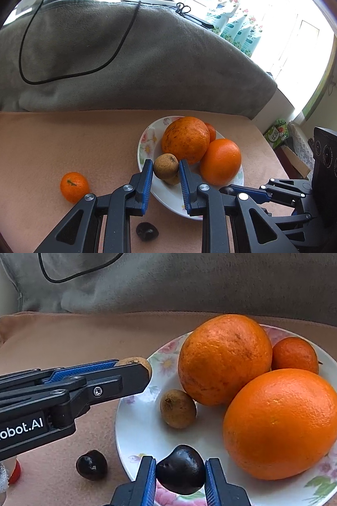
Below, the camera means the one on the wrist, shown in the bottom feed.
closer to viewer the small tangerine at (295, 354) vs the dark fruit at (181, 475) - The dark fruit
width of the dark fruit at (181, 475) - 23mm
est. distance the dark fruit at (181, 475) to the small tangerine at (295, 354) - 114mm
